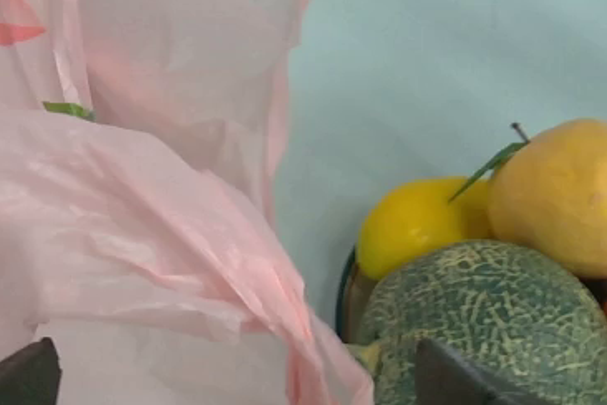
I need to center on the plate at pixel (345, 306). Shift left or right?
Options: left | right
right
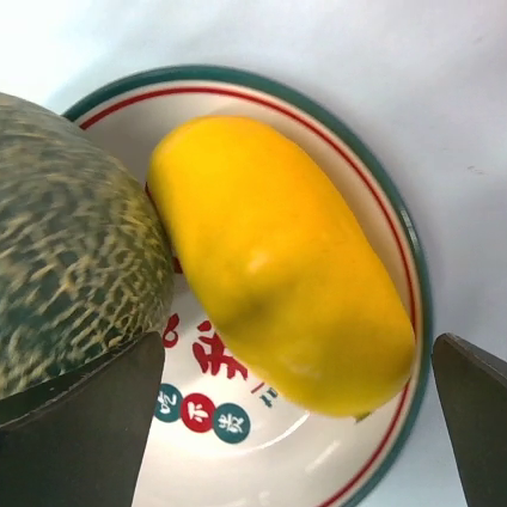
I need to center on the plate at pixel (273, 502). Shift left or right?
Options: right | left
left
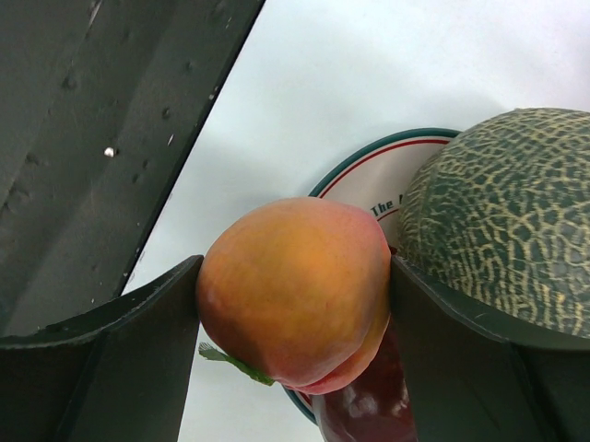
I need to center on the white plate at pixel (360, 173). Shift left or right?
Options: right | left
right
